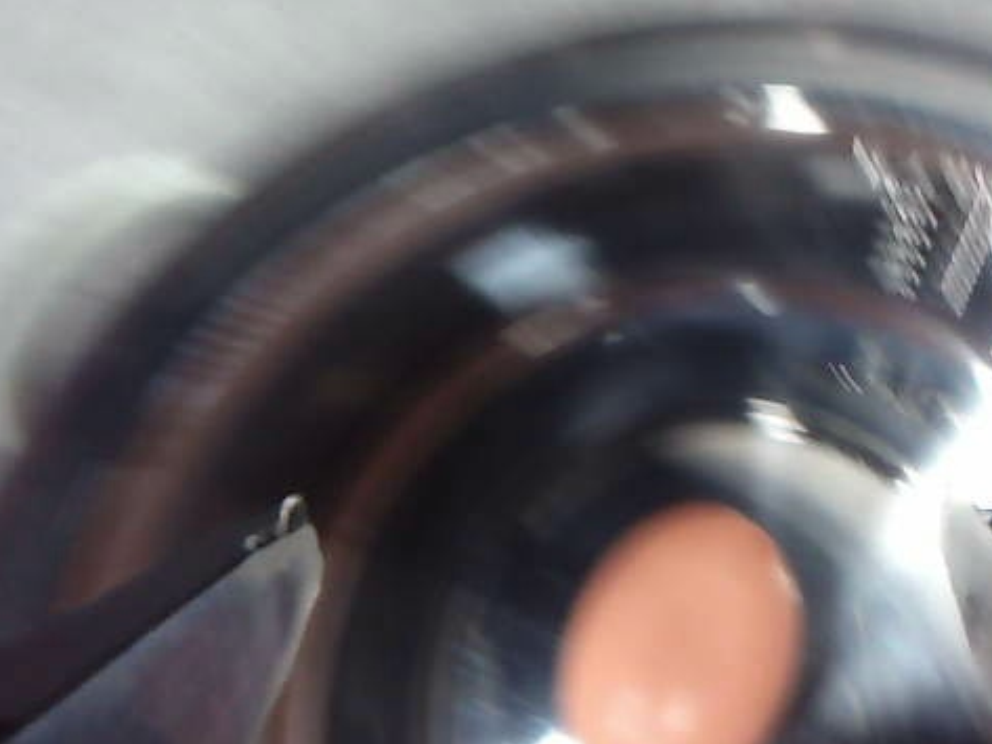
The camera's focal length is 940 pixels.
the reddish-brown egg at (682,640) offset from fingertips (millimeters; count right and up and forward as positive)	[9, -40, 25]
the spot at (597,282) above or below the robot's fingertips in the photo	above
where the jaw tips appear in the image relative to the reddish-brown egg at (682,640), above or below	above
